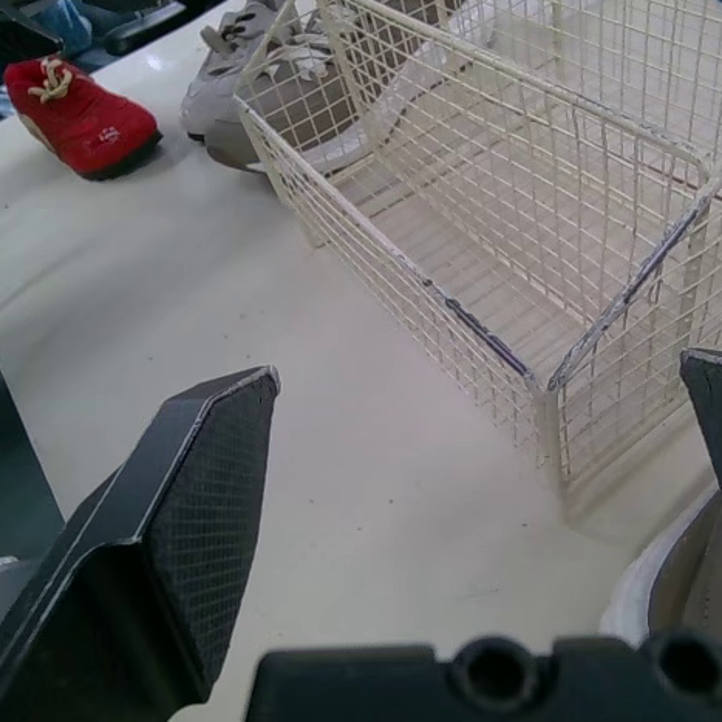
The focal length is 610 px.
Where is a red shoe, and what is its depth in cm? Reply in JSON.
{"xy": [95, 129], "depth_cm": 48.2}
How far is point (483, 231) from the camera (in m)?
0.383
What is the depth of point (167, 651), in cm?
6.5
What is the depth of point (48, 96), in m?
0.464
